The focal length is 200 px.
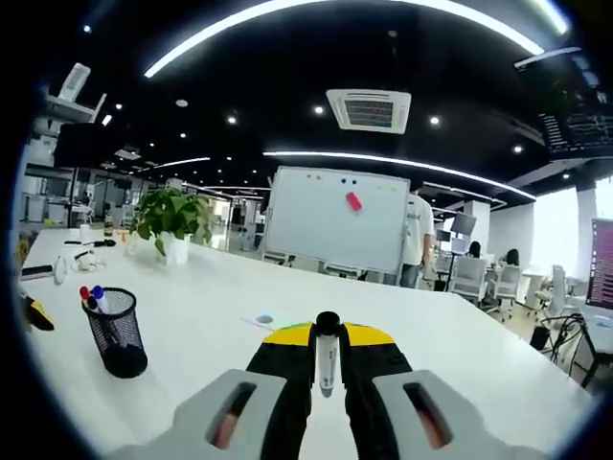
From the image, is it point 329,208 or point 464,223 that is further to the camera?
point 464,223

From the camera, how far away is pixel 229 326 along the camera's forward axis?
1.157 feet

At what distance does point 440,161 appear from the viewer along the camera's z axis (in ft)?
11.382

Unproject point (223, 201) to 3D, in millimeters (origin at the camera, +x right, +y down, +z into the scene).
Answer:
(-2472, -853, 4706)

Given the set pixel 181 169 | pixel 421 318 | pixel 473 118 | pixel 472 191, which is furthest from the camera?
pixel 181 169

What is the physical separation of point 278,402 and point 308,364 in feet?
0.081

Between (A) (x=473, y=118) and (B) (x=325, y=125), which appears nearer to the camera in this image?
(A) (x=473, y=118)

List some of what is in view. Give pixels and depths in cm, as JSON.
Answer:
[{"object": "white desk", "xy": [201, 316], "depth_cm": 35.7}, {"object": "whiteboard", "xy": [336, 233], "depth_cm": 127.4}]

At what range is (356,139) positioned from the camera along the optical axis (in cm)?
340.4

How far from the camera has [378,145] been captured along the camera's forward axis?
11.367 ft

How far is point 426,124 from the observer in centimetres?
244.9

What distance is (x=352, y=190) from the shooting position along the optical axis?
1252mm

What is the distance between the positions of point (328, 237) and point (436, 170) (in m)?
3.967

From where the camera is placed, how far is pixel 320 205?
130.1cm

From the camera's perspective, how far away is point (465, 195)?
4706 mm

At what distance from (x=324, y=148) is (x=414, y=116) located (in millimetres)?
2033

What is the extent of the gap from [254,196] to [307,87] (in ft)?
10.155

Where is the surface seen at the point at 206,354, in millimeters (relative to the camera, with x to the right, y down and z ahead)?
(-181, 189, 243)
